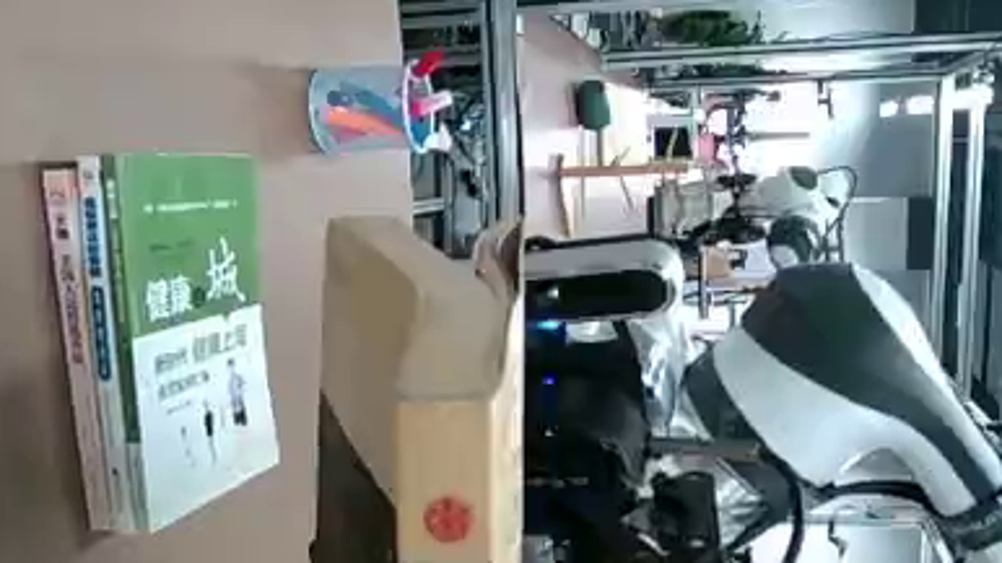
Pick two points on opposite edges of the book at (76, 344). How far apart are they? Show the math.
Real size ≈ 22.3 cm
Endpoints: (58, 171), (95, 527)
Apparent size = √((95 − 58)² + (527 − 171)²) = 358 px
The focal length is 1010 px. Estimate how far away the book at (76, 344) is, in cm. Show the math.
Distance from the camera = focal length × real size / apparent size = 1010 × 22.3 / 358 = 62.9 cm
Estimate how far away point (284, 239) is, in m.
0.910
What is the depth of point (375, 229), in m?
0.192
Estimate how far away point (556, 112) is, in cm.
219.9
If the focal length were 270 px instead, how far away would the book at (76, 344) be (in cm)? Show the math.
Distance from the camera = focal length × real size / apparent size = 270 × 22.3 / 358 = 16.8 cm
